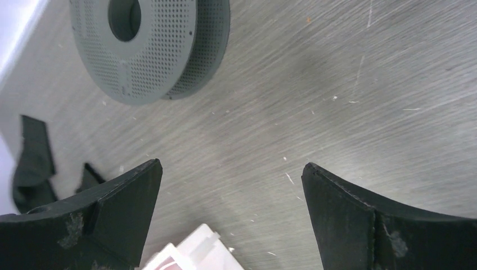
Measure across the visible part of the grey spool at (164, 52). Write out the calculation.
Physical size ≈ 19.0 cm
Opposite edges: (79, 52), (224, 52)
Apparent size = 224 - 79 = 145 px
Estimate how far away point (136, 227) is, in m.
0.115
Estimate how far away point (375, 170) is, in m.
0.243
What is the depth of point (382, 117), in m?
0.229
